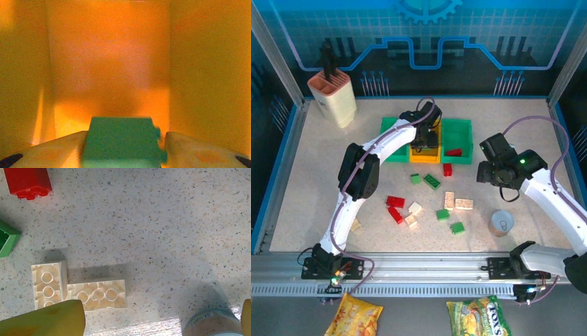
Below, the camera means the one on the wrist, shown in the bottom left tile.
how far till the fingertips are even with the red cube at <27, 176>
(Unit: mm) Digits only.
171
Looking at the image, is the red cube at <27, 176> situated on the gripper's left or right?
left
